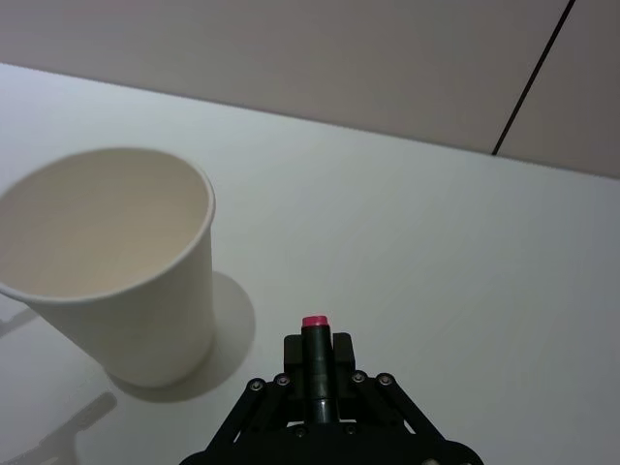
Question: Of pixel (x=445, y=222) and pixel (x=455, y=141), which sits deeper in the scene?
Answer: Pixel (x=455, y=141)

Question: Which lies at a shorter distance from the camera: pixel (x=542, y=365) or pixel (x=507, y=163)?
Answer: Pixel (x=542, y=365)

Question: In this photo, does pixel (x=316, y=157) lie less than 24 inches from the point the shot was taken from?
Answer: Yes

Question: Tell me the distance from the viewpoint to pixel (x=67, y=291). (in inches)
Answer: 7.3 inches

